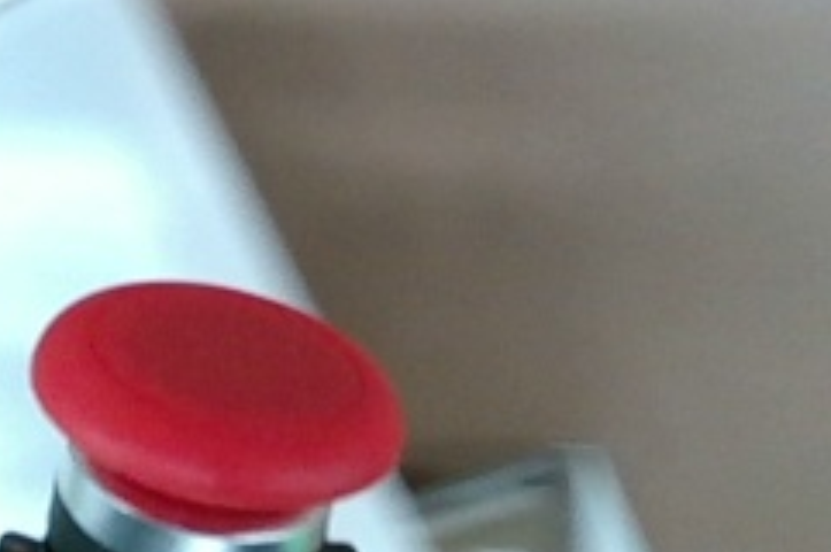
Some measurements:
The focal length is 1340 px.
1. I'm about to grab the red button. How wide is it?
Close to 38 mm.
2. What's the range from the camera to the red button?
Close to 137 mm.
